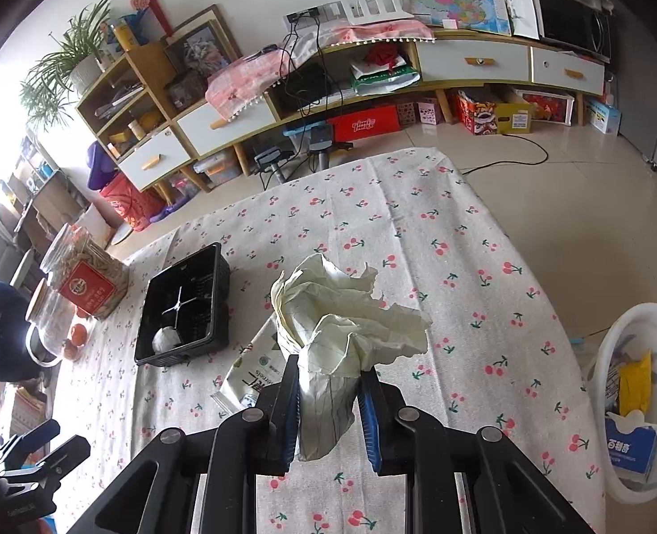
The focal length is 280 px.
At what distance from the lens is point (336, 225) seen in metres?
0.276

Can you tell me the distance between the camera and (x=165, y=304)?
0.937 feet

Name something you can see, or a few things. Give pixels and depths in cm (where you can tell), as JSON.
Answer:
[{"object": "table", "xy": [463, 256], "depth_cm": 21.1}, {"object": "white bin", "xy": [614, 337]}, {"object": "crumpled paper", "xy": [347, 319], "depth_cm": 12.1}]

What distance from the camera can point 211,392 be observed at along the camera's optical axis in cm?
20.5

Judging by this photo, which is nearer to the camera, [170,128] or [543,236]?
[543,236]

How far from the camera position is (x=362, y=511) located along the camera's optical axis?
0.390 ft

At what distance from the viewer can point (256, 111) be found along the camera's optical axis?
87.8 centimetres

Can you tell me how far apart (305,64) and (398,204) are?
2.946 ft

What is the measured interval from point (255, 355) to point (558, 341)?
23.4 centimetres

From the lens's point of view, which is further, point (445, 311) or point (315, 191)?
point (315, 191)

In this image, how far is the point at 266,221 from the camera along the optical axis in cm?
31.9

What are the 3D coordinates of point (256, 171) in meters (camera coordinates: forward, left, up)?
(1.016, 0.283, 0.381)

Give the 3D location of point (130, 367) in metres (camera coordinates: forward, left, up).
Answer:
(0.248, 0.238, -0.112)

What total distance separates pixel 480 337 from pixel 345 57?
1.128 meters

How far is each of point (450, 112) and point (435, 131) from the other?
0.113 metres

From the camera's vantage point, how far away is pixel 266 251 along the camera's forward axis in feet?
0.938

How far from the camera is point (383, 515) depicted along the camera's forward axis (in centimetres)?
11.4

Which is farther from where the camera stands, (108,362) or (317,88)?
(317,88)
